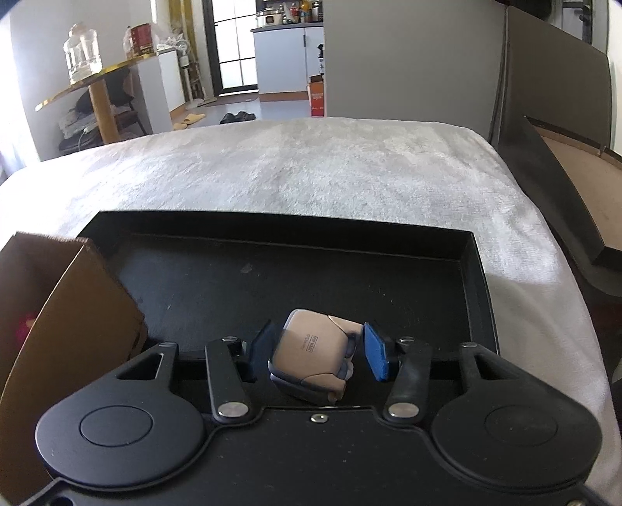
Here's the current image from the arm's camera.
What gripper opening do I need for the beige cube-shaped toy in cm? A rough figure will do. Spell it out. Answer: Three centimetres
How far away from the viewer does the white blanket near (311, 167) sit in cm? A rough figure will do. Spell it out. Answer: Thirty-eight centimetres
How far from the camera would you say the black tray is in cm? A rough figure will do. Spell it out. Answer: Nineteen centimetres
